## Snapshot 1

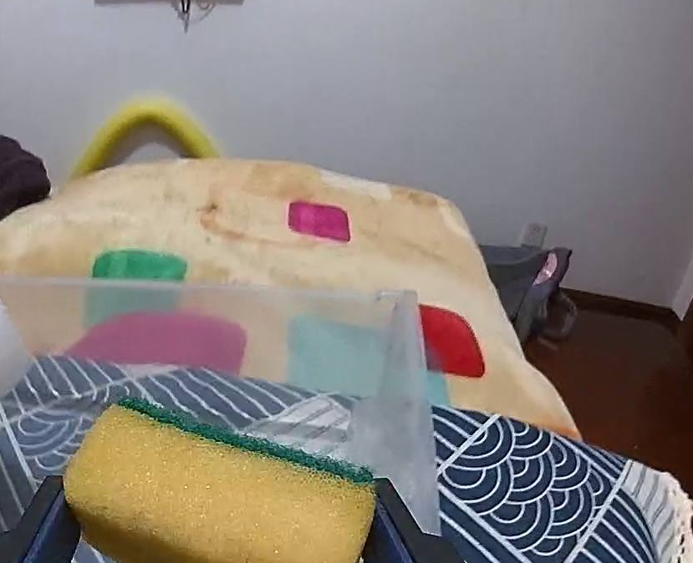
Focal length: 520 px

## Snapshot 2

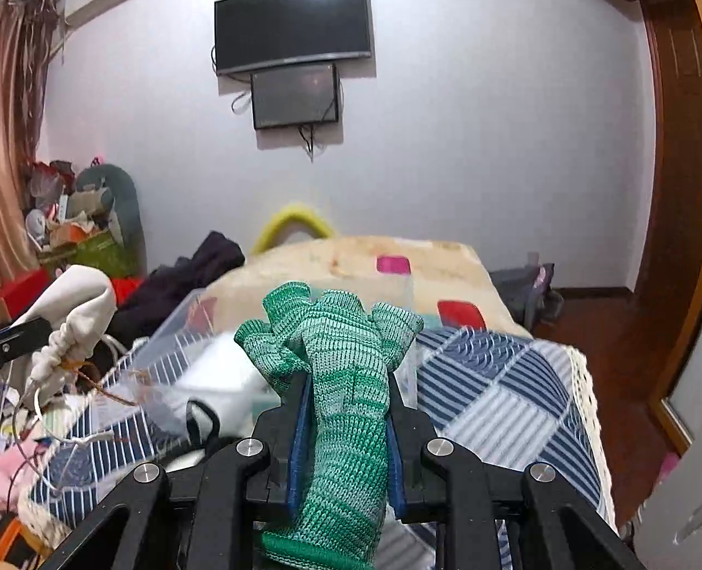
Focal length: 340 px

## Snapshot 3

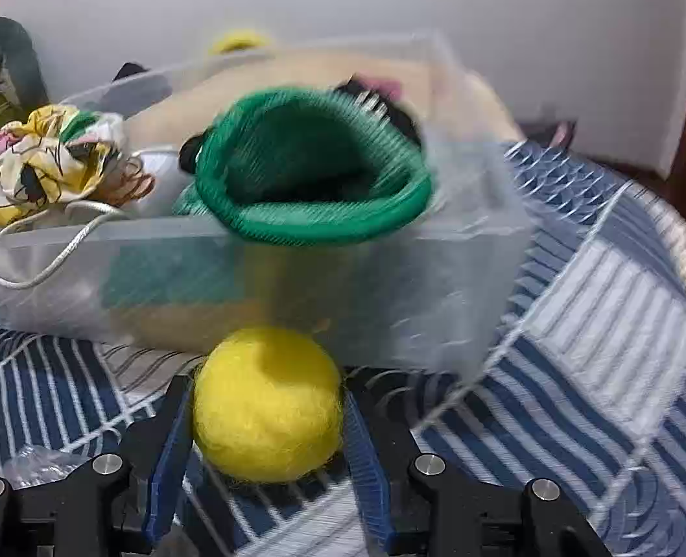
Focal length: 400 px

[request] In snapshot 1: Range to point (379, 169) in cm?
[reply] 158.5 centimeters
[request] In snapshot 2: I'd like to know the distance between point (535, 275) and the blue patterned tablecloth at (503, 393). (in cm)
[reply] 147.3 centimeters
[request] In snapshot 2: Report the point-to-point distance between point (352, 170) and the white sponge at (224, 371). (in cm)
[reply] 142.3 centimeters
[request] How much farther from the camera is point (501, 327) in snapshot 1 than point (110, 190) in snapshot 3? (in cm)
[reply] 49.3 centimeters
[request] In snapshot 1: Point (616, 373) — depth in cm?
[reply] 162.2 centimeters
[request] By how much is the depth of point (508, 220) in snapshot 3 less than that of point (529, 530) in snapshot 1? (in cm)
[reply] 11.6 centimeters
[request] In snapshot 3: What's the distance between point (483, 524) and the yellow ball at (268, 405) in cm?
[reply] 6.0 centimeters
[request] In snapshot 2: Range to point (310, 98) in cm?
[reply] 136.0 centimeters
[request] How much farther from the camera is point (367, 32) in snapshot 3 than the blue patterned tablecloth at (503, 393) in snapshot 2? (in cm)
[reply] 102.8 centimeters
